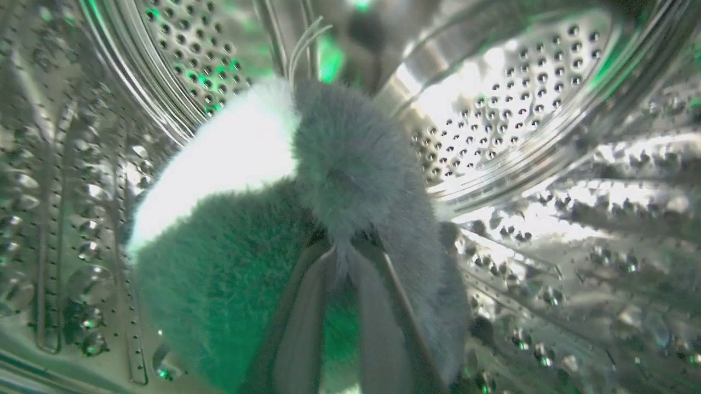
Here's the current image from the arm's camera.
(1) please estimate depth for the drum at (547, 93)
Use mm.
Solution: approximately 266 mm
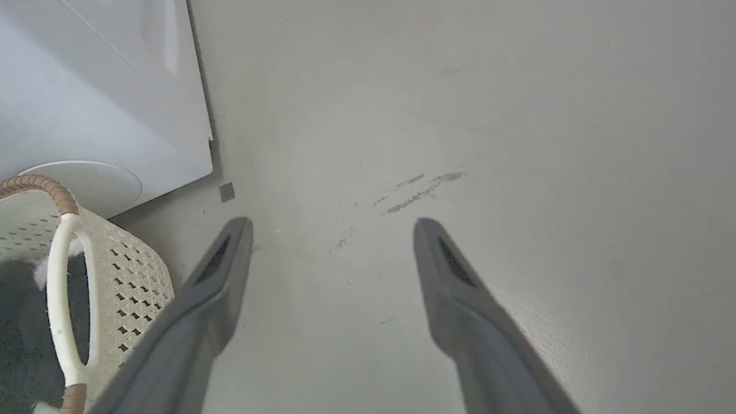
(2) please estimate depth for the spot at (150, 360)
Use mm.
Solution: approximately 66 mm
